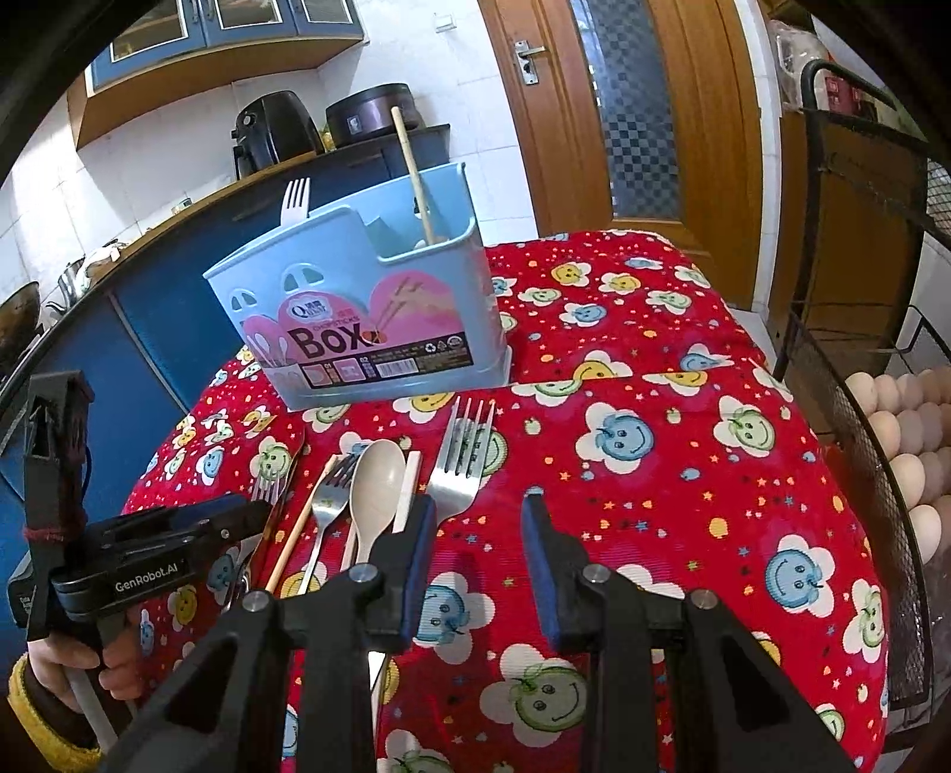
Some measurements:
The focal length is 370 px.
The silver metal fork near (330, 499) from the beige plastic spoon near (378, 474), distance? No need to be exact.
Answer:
30 millimeters
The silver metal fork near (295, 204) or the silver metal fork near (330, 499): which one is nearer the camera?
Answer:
the silver metal fork near (330, 499)
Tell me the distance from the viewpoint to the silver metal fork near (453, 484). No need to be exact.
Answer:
182 millimeters
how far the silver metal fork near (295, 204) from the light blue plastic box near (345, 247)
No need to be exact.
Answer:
101 millimeters
